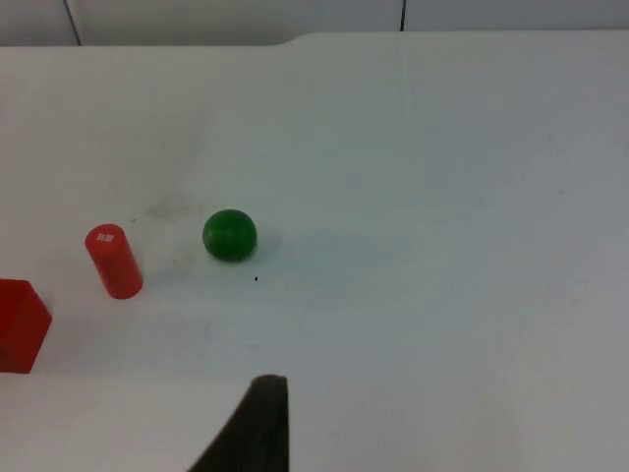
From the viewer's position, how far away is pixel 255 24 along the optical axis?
2.374ft

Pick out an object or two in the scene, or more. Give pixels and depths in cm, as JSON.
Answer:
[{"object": "cube", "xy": [21, 324], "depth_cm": 41.8}]

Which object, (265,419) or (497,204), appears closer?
(265,419)

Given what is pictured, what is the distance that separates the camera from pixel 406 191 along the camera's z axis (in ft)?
1.809

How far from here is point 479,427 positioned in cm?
40.3

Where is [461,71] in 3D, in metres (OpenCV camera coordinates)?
(0.164, -0.204, 0.674)

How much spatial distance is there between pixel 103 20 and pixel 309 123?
0.995ft

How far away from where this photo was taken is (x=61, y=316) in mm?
464

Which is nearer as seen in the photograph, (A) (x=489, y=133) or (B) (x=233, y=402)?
(B) (x=233, y=402)

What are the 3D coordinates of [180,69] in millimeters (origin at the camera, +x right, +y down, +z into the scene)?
(-151, -208, 680)

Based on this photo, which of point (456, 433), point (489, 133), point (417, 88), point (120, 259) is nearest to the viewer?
point (456, 433)

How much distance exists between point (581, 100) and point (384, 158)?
23.1 cm

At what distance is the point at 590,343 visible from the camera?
444mm

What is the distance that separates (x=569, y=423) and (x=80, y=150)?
489 mm

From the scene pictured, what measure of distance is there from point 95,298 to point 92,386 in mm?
79

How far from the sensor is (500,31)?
727 mm

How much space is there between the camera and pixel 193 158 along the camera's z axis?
0.582 m

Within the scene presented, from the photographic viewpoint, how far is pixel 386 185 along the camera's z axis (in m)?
0.556
